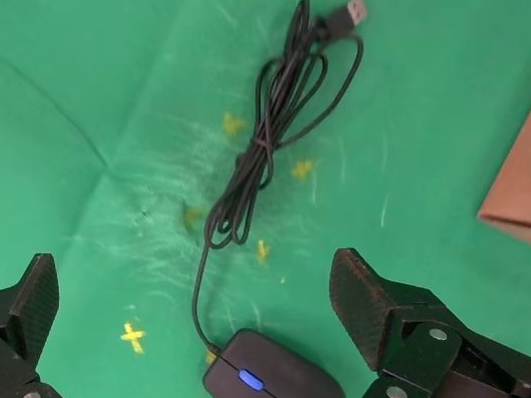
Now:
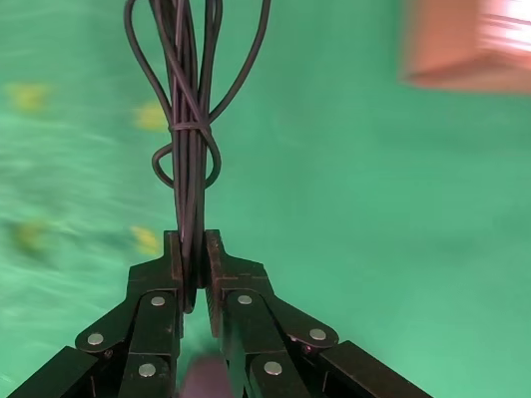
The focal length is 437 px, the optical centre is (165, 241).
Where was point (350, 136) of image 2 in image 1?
[428, 237]
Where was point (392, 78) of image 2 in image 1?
[473, 208]
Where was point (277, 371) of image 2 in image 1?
on the gripper
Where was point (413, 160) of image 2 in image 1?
[464, 272]
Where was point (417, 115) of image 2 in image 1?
[480, 241]
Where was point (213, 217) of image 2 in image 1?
[312, 255]
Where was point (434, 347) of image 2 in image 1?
out of view
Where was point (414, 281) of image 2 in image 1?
hidden
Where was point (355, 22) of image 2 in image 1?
[464, 159]
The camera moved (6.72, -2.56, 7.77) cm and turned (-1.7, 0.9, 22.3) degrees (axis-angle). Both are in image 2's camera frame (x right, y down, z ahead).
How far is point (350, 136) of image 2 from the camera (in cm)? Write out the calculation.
Same point in image 1: (428, 237)
Lens distortion: small
Corrected for the turn = (428, 237) rotated by (1.7, -0.9, -22.3) degrees = (396, 127)
Disparity in x = 396 − 350 = 46 px
Pixels from centre = 396 − 165 = 231 px
Depth = (focal length × move right − pixels from centre × move ahead) ÷ disparity = (437 × 6.72 − 231 × 7.77) ÷ 46 = (2936.64 − 1794.87) ÷ 46 = 1141.77 ÷ 46 = 24.8 cm
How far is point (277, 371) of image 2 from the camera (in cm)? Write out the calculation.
Same point in image 1: it moves with the camera, so can't triangulate
Depth by eye ≈ 8.7 cm
